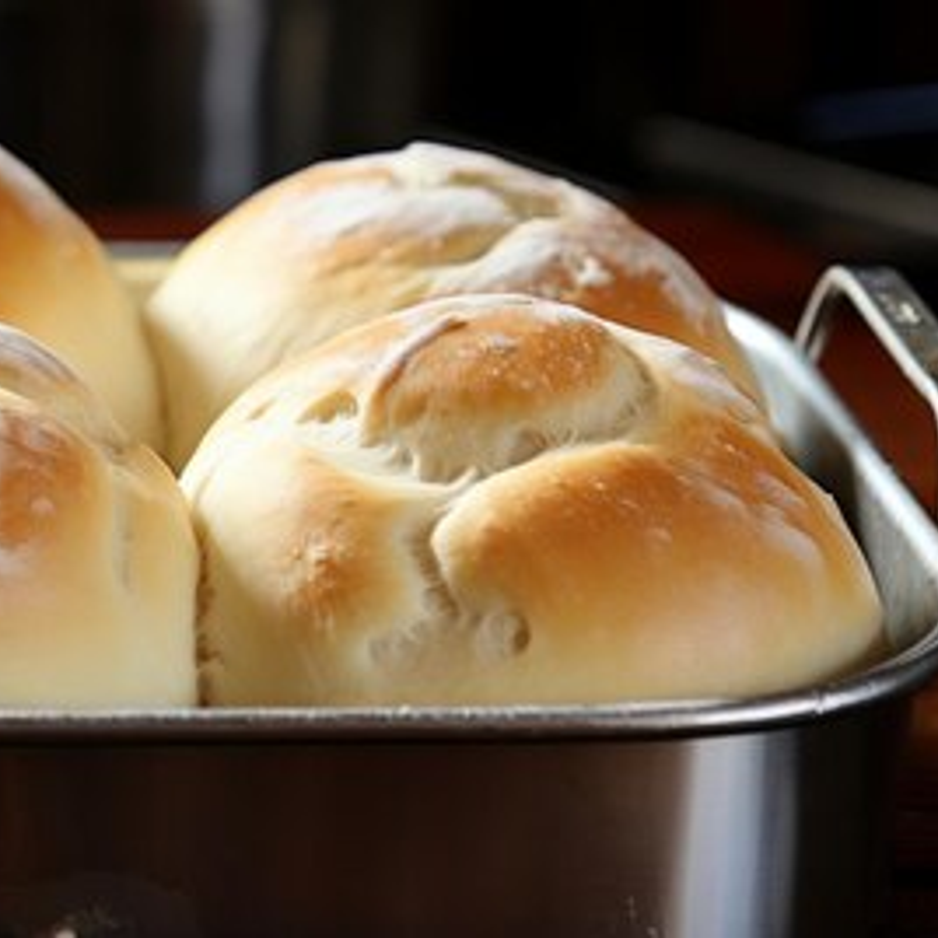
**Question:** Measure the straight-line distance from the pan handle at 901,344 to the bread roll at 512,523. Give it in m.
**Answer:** Around 0.125 metres, point to point.

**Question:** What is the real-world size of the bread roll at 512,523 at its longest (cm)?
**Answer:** Probably 9.4 centimetres.

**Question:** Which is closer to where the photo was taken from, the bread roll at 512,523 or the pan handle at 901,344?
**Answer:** The bread roll is closer to the camera.

